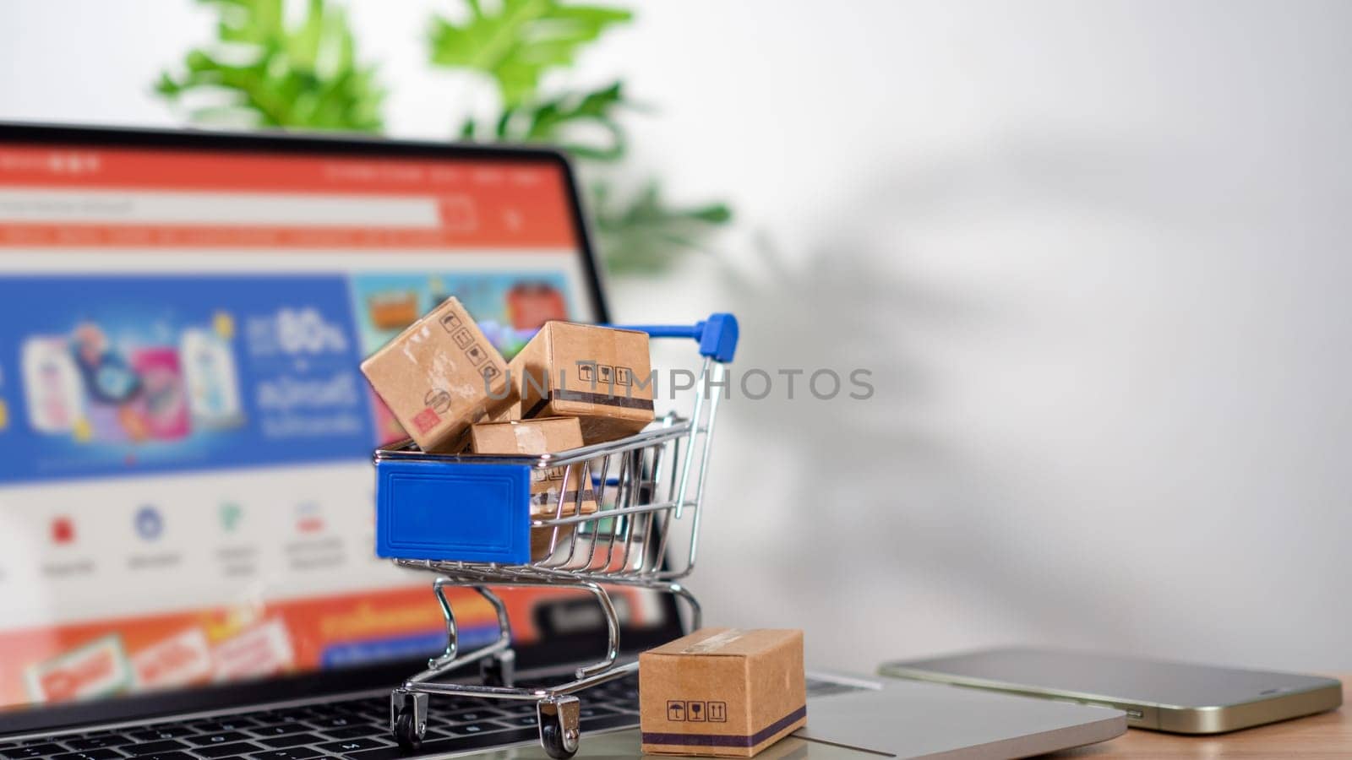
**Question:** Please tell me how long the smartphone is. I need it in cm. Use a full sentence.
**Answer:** Measured end to end, the smartphone is approximately 13.9 cm.

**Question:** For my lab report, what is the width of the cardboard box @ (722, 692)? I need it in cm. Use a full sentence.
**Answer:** A grasp on the cardboard box @ (722, 692) requires a jaw opening of about 4.3 cm.

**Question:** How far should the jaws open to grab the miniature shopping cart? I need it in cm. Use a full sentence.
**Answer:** Measured across, the miniature shopping cart comes to 8.6 cm.

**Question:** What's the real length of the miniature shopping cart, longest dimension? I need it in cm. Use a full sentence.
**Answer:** End to end, the miniature shopping cart spans about 13.2 cm.

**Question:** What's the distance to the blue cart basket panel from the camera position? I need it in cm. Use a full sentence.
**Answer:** The camera sees the blue cart basket panel at a depth of 44.6 cm.

